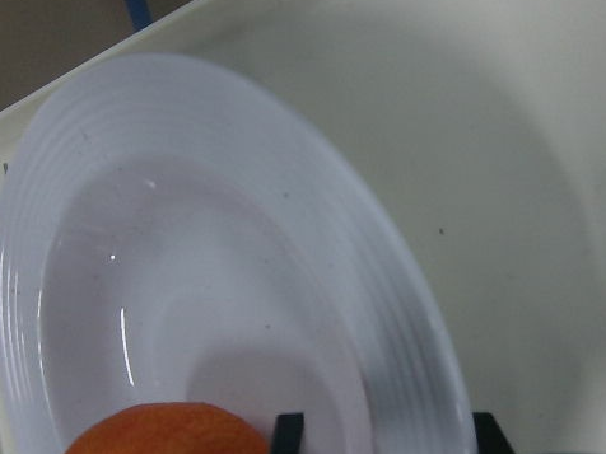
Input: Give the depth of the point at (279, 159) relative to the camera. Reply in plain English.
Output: The estimated depth of the point at (279, 159) from the camera is 163 mm.
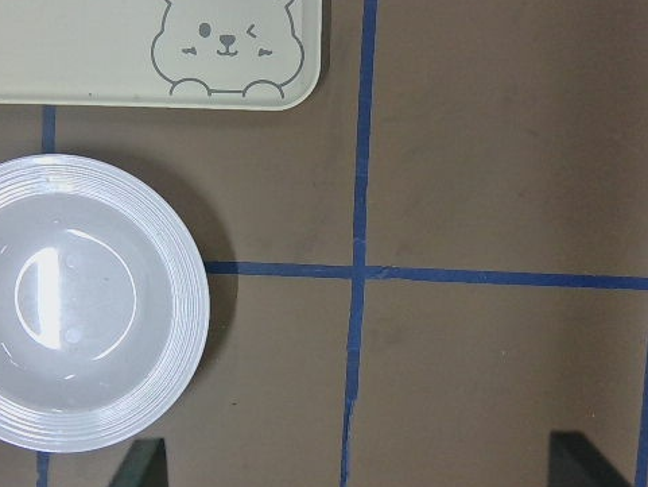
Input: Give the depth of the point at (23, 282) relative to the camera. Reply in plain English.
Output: The estimated depth of the point at (23, 282) from the camera is 483 mm.
